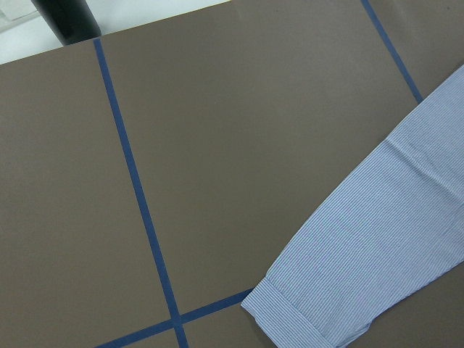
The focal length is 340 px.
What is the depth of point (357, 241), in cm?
41.2
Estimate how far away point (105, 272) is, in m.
0.40
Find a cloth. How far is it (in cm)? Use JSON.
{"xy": [386, 235], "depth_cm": 41.6}
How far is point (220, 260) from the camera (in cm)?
40.3
